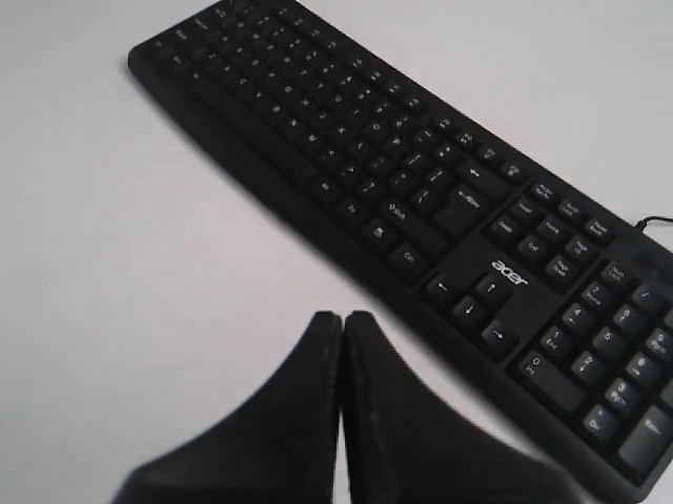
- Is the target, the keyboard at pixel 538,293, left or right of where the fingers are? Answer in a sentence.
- To center on the keyboard at pixel 538,293, the arm must translate right.
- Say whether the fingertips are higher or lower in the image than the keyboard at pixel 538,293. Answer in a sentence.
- The fingertips are lower in the image.
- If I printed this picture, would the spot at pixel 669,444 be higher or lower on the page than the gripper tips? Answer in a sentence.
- The spot at pixel 669,444 is lower in the picture.
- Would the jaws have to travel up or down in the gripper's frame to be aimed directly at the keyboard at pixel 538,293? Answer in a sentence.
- In the end effector's frame, pointing straight at the keyboard at pixel 538,293 requires the gripper to move down.
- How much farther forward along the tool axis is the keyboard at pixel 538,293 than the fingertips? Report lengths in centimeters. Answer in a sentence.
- In the pointing direction, the distance still to close between the jaws and the keyboard at pixel 538,293 is 16.0 cm.
